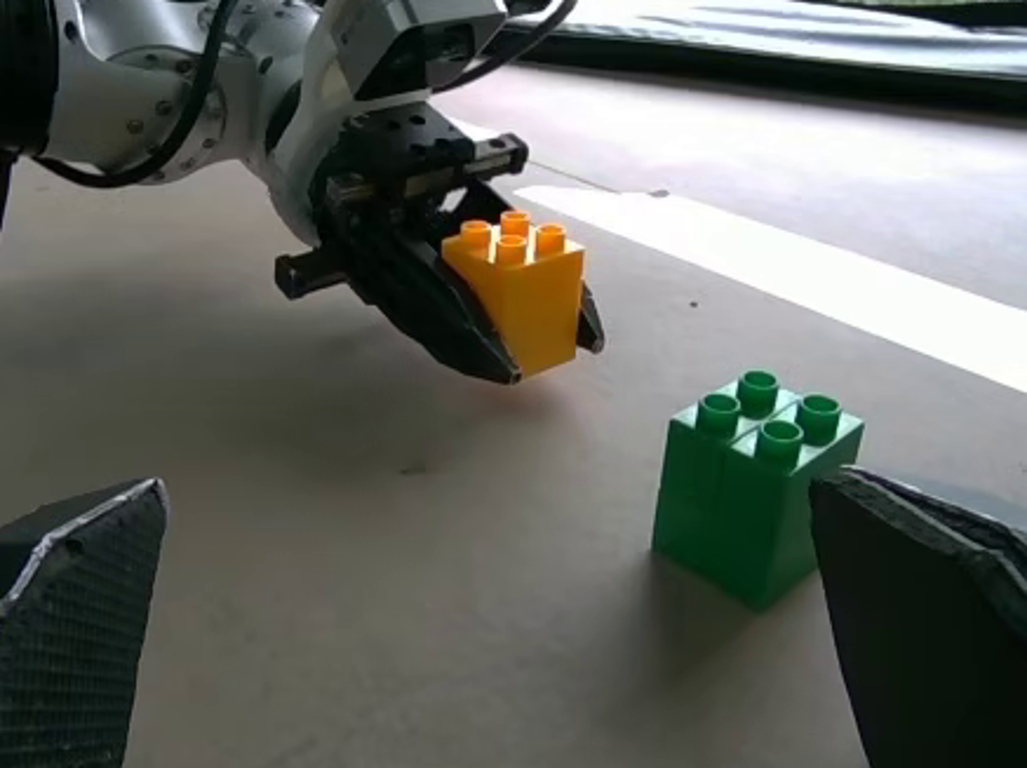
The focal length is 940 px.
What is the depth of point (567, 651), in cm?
20.1
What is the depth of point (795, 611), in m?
0.206
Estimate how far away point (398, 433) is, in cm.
27.5
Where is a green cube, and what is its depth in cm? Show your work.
Location: (746, 449)
Edge pixels: (710, 578), (781, 391)
Apparent size = √((781 - 710)² + (578 - 391)²) = 200 px
Real size ≈ 4.7 cm
Depth = focal length × real size / apparent size = 940 × 4.7 / 200 = 22.1 cm
